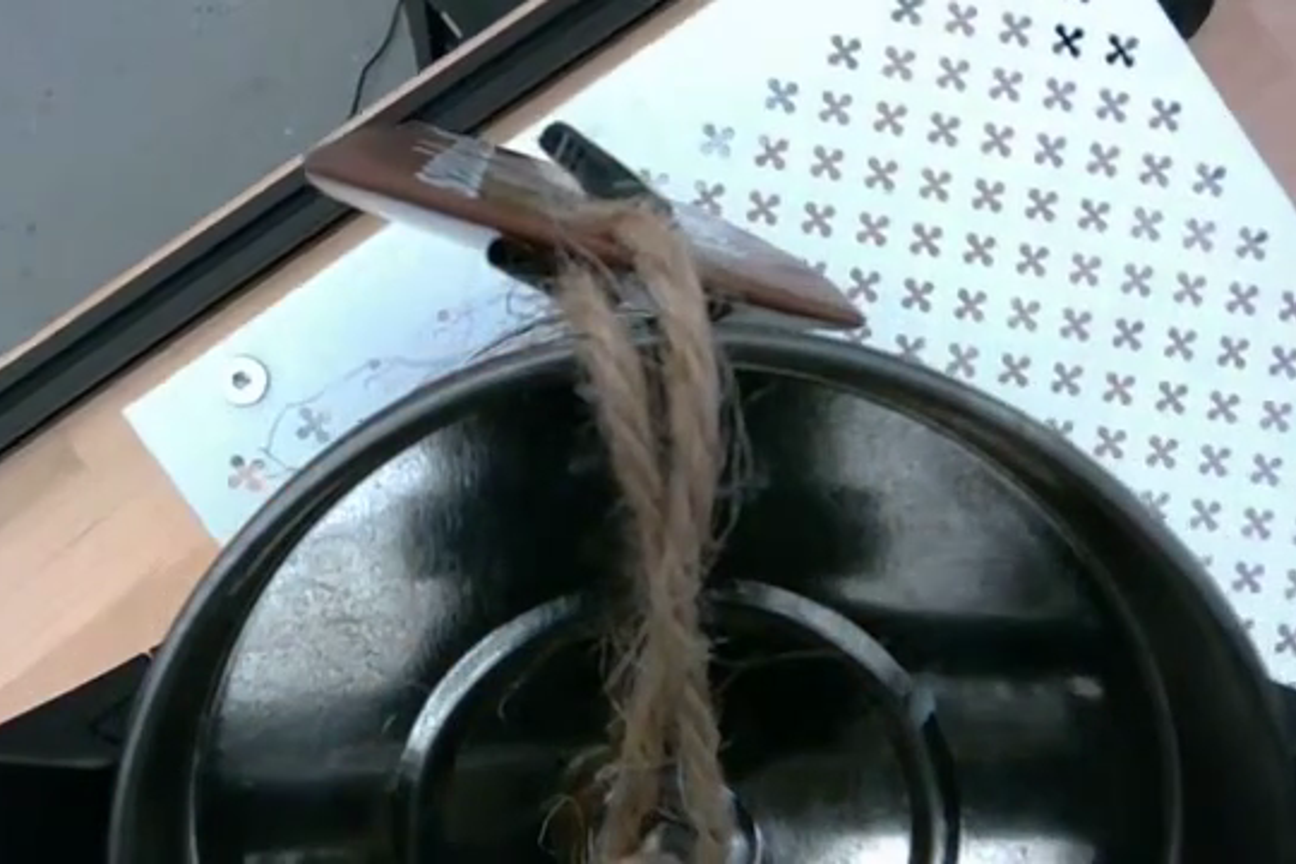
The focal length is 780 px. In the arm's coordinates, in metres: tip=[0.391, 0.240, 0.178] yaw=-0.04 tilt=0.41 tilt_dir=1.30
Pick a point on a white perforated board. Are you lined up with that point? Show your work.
White perforated board: pixel (1016, 219)
Where the gripper would land: (613, 575)
Gap right in the image ≈ 0.087 m
Gap up in the image ≈ 0.065 m
Image right, in the arm's axes = (cos(yaw), sin(yaw)) = (cos(-0.04), sin(-0.04)) = (0.999, -0.040)
Image up, in the arm's axes = (-sin(yaw), cos(yaw)) = (0.040, 0.999)
Move = gap right × image right + gap up × image up = 0.087 × (0.999, -0.040) + 0.065 × (0.040, 0.999) = (0.090, 0.061) m
New position = tip + move = (0.391, 0.240) + (0.090, 0.061) = (0.481, 0.301) m
Length of the move = √(0.090² + 0.061²) = 0.109 m
Lined up (within 0.02 m)? 0.109 ≥ 0.02, so no
